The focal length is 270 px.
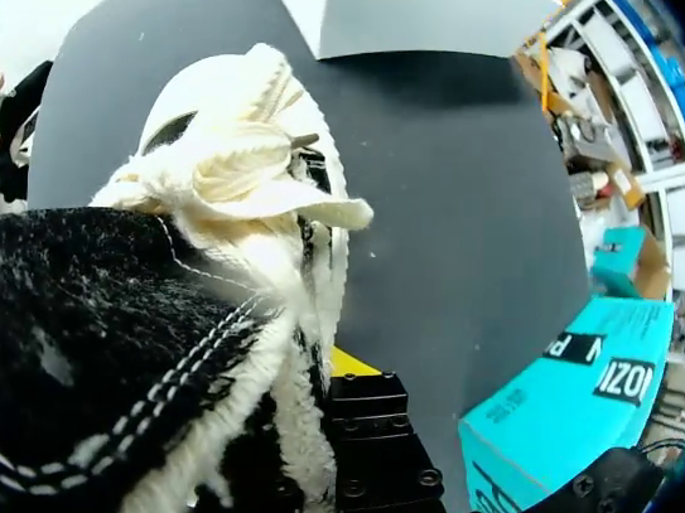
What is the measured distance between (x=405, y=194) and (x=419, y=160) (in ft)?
0.117

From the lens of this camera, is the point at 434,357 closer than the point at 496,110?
Yes

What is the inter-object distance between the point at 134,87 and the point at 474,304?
0.404 metres

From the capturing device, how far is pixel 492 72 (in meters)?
0.238

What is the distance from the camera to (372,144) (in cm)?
20.8

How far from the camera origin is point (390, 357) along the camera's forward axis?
0.206 meters

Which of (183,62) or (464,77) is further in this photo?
(464,77)

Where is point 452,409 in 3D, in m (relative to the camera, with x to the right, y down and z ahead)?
(0.111, 0.149, 0.215)

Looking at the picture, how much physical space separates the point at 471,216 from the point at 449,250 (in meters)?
0.040

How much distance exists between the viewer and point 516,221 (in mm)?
231

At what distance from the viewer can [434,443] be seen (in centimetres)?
21.2

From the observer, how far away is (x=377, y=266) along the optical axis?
0.675 feet

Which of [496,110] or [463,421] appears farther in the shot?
[496,110]

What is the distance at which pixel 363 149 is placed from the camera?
0.206 m

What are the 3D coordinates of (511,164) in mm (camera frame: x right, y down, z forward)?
(184, -98, 233)

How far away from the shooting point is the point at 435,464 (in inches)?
8.38

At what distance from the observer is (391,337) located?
207mm

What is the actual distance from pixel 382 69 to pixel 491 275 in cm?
22.2

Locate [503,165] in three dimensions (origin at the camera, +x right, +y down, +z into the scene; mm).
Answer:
(171, -94, 231)

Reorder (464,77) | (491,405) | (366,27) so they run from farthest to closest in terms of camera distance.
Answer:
(464,77) > (491,405) > (366,27)

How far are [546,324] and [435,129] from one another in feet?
0.824

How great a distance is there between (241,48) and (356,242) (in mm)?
223

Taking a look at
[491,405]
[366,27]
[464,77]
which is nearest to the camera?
[366,27]
